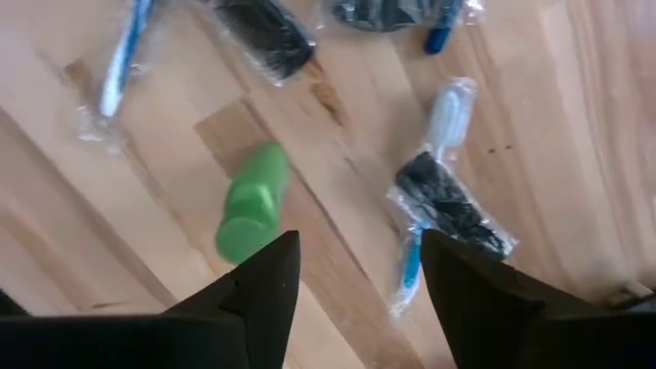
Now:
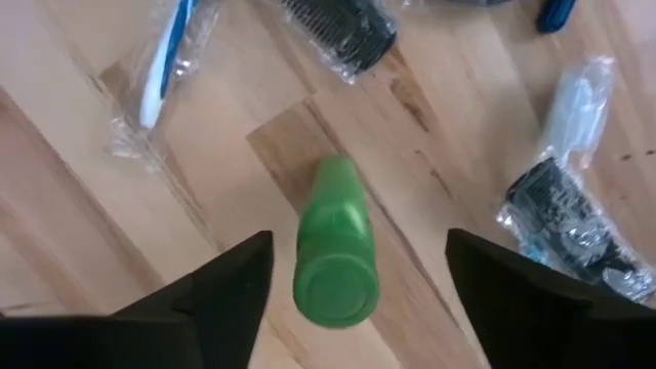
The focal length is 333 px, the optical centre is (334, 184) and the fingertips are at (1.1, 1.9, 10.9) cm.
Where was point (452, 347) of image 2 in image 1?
[364, 295]
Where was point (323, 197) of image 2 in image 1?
[244, 177]
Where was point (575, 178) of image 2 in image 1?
[446, 167]
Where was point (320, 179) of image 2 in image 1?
[248, 163]
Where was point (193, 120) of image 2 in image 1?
[148, 110]
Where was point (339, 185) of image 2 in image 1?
[259, 168]
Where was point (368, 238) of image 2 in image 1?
[273, 208]
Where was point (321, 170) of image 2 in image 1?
[255, 154]
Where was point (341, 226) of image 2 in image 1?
[254, 199]
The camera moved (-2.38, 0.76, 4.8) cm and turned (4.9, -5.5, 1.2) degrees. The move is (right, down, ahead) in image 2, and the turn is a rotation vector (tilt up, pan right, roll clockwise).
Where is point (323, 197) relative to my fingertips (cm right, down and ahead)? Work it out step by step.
Same point in image 1: (244, 177)
Lens distortion: small
Without the rotation = (244, 177) rotated by (-4.9, 5.5, -1.2) degrees = (278, 207)
Shift in x = 278 - 323 = -45 px
Pixels from centre = 278 - 334 = -56 px
Depth = (focal length * move right - pixels from centre * move ahead) / shift = (333 * (-2.38) - (-56) * 4.8) / (-45) = (-792.54 - (-268.8)) / (-45) = -523.74 / (-45) = 11.6 cm
Right of the camera = (x - centre x) * depth / focal length = (323 - 334) * 11.6 / 333 = -0.4 cm
Down from the camera = (y - centre y) * depth / focal length = (197 - 184) * 11.6 / 333 = 0.5 cm
From the fingertips = (right, down, depth) - fingertips = (-0.4, 0.5, 11.6) - (1.1, 1.9, 10.9) = (-1.5, -1.4, 0.7) cm
Between the fingers? maybe
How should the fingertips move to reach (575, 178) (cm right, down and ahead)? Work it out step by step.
Same point in image 1: (446, 167)
Lens distortion: small
Without the rotation = (446, 167) rotated by (-4.9, 5.5, -1.2) degrees = (483, 193)
Shift in x = 483 - 575 = -92 px
Pixels from centre = 483 - 334 = 149 px
Depth = (focal length * move right - pixels from centre * move ahead) / shift = (333 * (-2.38) - 149 * 4.8) / (-92) = (-792.54 - 715.2) / (-92) = -1507.74 / (-92) = 16.4 cm
Right of the camera = (x - centre x) * depth / focal length = (575 - 334) * 16.4 / 333 = 11.9 cm
Down from the camera = (y - centre y) * depth / focal length = (178 - 184) * 16.4 / 333 = -0.3 cm
From the fingertips = (right, down, depth) - fingertips = (11.9, -0.3, 16.4) - (1.1, 1.9, 10.9) = (10.8, -2.2, 5.5) cm
Between the fingers? no
